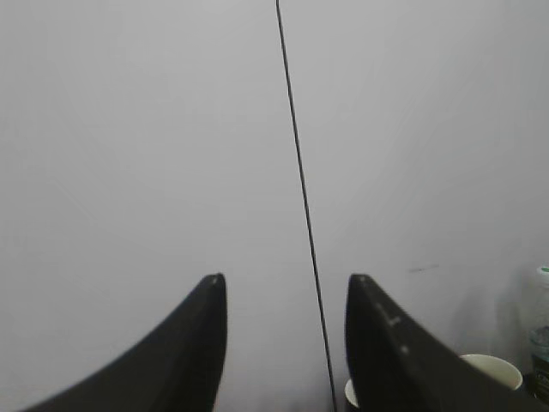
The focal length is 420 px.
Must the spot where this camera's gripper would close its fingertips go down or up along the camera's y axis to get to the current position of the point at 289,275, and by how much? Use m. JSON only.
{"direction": "down", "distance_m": 0.068}

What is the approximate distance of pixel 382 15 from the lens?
0.48 meters

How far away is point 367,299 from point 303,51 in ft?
1.33

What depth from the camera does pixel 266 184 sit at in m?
0.48

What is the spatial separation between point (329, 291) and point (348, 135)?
18.9cm

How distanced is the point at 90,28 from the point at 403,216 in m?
0.40

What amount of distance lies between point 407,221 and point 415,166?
0.225 ft

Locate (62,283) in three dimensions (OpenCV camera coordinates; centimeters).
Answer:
(-22.7, 9.8, 45.6)

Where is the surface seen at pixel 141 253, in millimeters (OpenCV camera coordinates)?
(-146, 68, 464)

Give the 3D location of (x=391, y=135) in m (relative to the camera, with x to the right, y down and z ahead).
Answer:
(0.138, -0.067, 0.499)

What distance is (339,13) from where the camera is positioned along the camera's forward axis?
1.529 feet

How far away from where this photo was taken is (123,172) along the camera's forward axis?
17.54 inches

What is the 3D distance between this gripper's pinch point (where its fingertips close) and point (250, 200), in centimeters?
35.7

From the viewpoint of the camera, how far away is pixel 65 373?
46.8 cm

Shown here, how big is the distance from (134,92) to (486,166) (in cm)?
42.4

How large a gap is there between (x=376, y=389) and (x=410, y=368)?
0.063 feet

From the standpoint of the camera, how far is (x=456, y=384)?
67 mm

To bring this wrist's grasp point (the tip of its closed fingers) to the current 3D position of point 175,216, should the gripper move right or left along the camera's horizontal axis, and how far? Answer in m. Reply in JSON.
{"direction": "left", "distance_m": 0.111}

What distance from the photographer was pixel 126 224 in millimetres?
454

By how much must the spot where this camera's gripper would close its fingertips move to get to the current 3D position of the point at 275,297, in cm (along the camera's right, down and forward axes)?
(-0.1, 9.3, 37.7)

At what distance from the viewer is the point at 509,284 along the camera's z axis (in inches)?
21.57

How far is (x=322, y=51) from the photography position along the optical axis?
468mm
